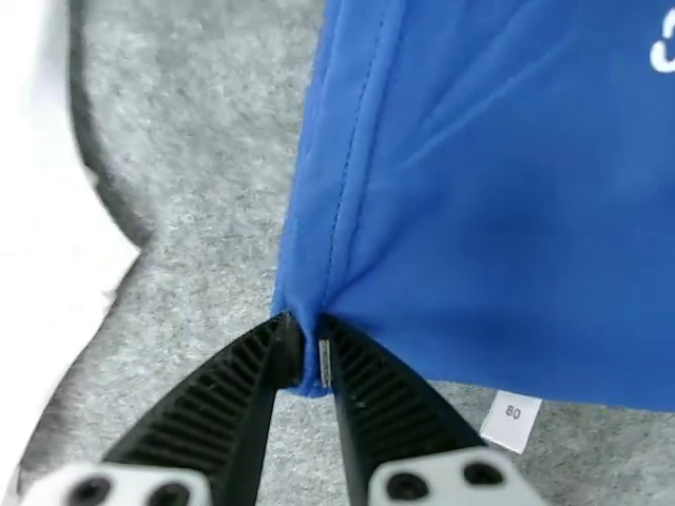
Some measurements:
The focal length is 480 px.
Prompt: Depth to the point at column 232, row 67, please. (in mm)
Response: ~125 millimeters

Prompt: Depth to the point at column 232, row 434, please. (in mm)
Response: ~86 millimeters

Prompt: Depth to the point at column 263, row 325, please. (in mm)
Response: ~123 millimeters

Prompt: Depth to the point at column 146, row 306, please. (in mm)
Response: ~161 millimeters

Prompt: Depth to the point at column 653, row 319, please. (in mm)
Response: ~148 millimeters

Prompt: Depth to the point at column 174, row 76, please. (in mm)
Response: ~125 millimeters

